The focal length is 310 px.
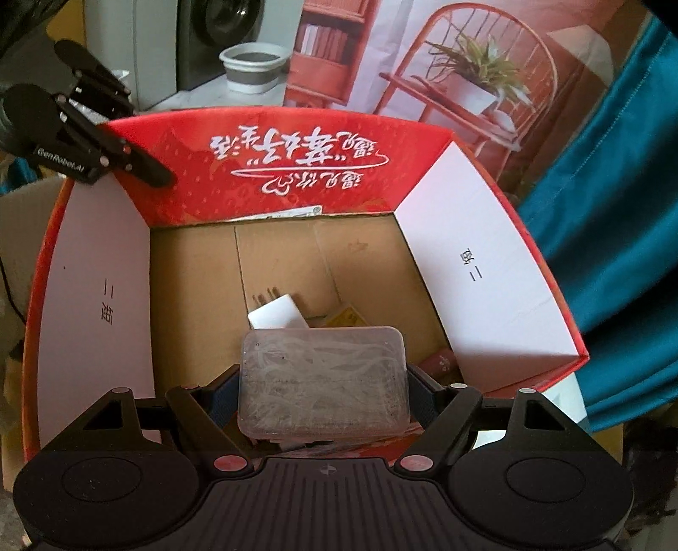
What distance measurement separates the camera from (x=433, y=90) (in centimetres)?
74.5

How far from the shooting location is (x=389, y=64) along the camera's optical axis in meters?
0.73

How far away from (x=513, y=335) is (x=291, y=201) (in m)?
0.23

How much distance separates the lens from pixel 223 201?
0.857 feet

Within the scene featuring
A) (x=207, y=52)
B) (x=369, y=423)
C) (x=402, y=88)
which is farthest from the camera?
(x=207, y=52)

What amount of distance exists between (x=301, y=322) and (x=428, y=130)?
0.20m

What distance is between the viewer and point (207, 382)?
0.21 metres

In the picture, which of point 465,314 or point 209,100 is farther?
point 209,100

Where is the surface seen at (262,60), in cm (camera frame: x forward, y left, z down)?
(137.7, 33.6, -129.9)

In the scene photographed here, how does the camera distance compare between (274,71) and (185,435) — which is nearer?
(185,435)

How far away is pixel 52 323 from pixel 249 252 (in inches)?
7.51

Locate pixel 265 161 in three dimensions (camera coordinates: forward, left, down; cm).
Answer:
(23.7, 4.6, -10.8)

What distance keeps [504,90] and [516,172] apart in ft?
0.93

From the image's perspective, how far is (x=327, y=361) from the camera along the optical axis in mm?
122

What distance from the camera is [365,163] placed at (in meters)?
0.27

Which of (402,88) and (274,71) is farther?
(274,71)

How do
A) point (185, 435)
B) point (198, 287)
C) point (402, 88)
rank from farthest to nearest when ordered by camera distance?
point (402, 88) → point (198, 287) → point (185, 435)

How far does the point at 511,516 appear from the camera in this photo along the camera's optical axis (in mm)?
37

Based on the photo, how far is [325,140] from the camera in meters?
0.23

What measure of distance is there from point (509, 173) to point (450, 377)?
90.7cm

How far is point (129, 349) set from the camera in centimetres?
17.9

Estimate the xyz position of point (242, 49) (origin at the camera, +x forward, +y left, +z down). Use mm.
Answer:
(1368, 465, -1410)

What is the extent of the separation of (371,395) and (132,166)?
0.22 meters
